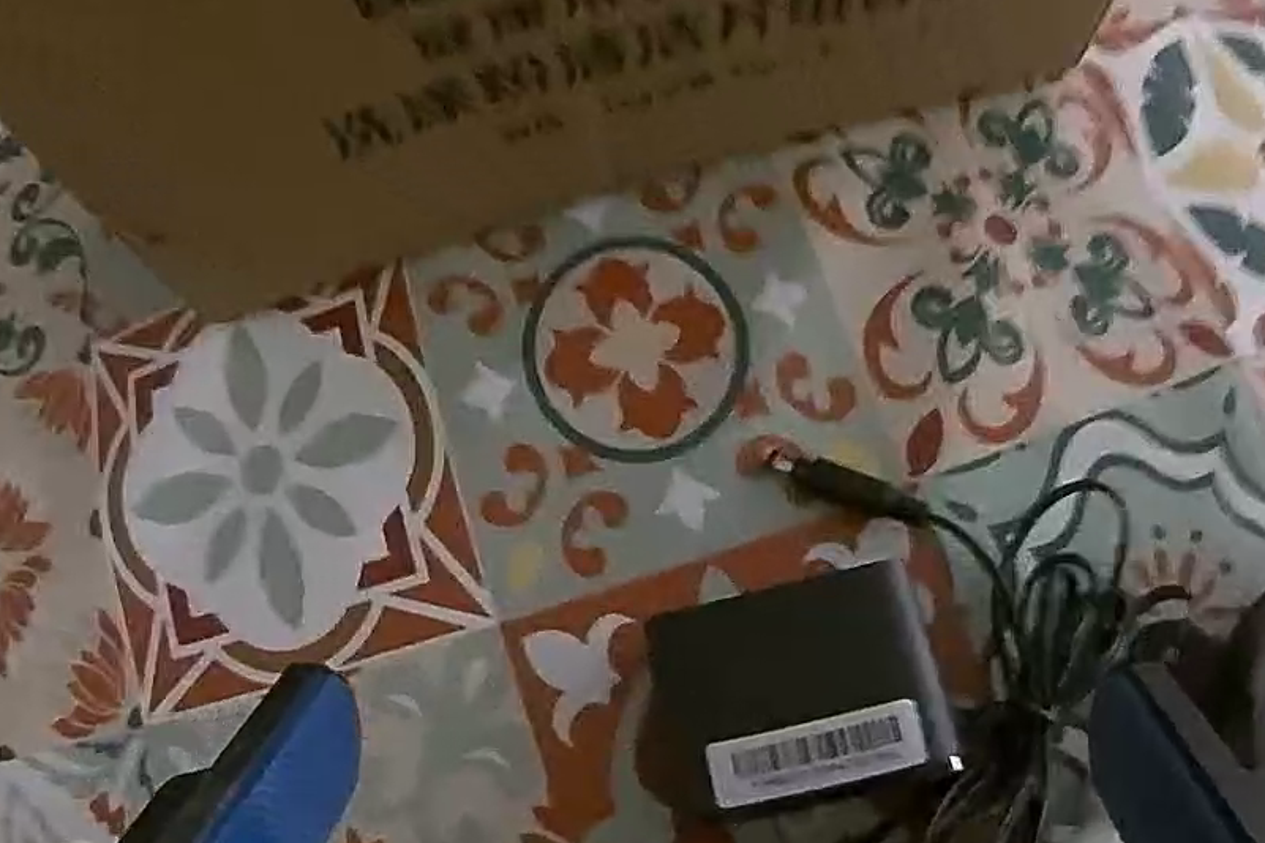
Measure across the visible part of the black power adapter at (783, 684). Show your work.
True size: about 3.9 cm
Edges: (763, 590), (809, 803)
Size in pixels = sqrt((809 - 763)^2 + (803 - 590)^2) = 218 px
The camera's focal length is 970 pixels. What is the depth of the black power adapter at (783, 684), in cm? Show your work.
Depth = focal length * true size / size in pixels = 970 * 3.9 / 218 = 17.4 cm
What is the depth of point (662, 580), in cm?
20.1
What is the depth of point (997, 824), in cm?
16.2
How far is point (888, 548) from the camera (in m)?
0.203
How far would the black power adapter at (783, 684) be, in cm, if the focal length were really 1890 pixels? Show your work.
Depth = focal length * true size / size in pixels = 1890 * 3.9 / 218 = 33.8 cm
